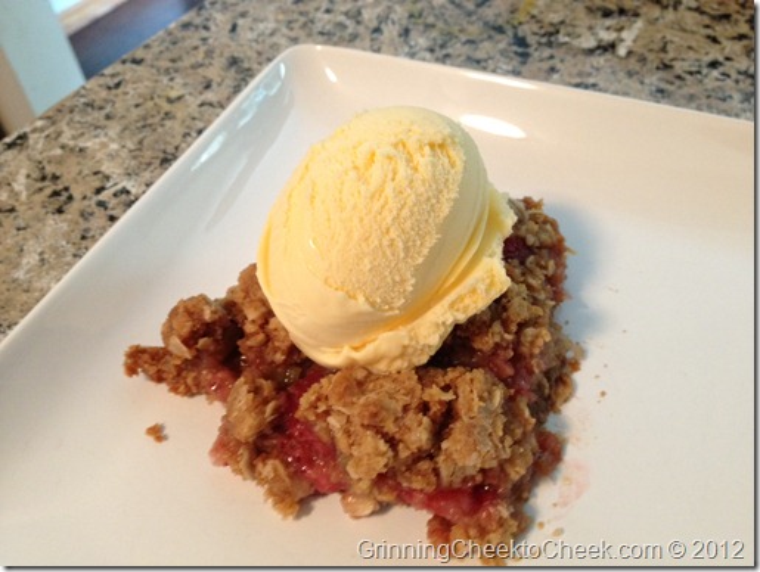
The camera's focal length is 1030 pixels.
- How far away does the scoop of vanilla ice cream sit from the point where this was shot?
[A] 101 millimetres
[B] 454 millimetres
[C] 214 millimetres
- [C] 214 millimetres
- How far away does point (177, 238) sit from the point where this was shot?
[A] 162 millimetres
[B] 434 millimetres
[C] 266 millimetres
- [C] 266 millimetres
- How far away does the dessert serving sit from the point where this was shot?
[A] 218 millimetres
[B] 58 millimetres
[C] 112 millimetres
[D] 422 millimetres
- [A] 218 millimetres
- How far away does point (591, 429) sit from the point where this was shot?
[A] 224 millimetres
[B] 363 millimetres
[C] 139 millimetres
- [A] 224 millimetres
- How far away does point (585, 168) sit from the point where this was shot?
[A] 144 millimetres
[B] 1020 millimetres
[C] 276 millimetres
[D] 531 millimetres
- [C] 276 millimetres
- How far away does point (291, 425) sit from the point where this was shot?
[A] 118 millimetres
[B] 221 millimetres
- [B] 221 millimetres
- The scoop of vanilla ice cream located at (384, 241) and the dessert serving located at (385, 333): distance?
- 20 millimetres
